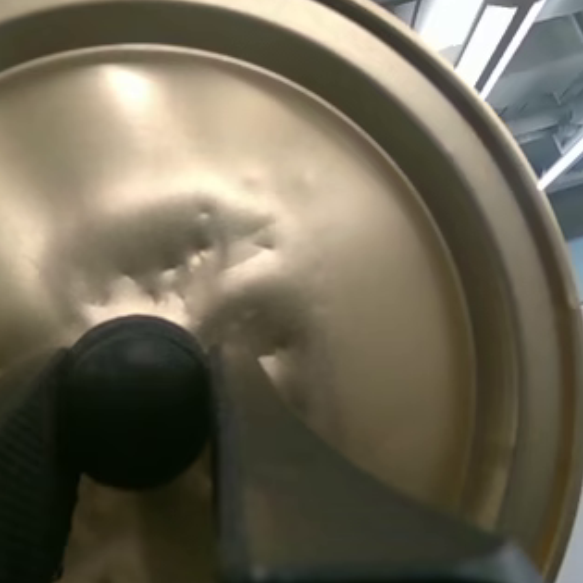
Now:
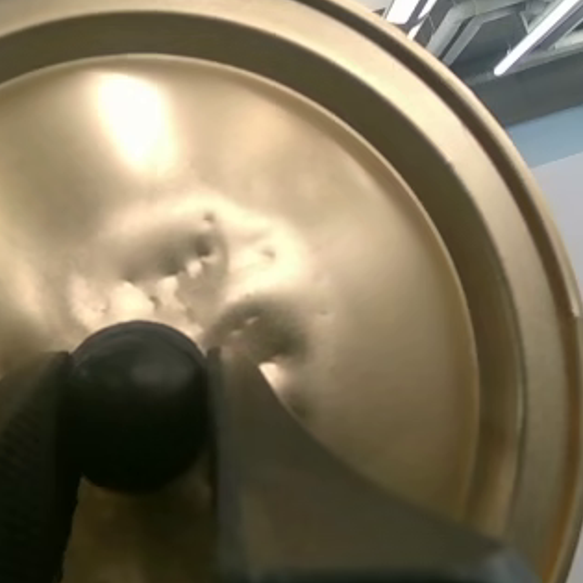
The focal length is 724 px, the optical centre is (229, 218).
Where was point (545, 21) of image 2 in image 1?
[579, 142]
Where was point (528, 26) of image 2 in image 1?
[562, 148]
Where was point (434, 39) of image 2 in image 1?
hidden
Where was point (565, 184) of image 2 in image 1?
out of view
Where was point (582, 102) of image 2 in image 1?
out of view
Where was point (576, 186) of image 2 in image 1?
out of view
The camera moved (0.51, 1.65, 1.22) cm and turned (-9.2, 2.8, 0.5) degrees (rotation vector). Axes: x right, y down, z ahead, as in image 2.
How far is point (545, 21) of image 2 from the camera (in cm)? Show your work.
Match in image 1: (579, 142)
Lens distortion: small
Without the rotation = (579, 142) rotated by (9.2, -2.8, -0.5) degrees = (545, 22)
Shift in y = 22 − 21 = 1 px, too small to triangulate
Depth by eye ≈ 447.6 cm
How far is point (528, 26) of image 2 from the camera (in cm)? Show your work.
Match in image 1: (562, 148)
Lens distortion: small
Without the rotation = (562, 148) rotated by (9.2, -2.8, -0.5) degrees = (528, 28)
Shift in y = 28 − 26 = 2 px, too small to triangulate
Depth by eye ≈ 478.5 cm
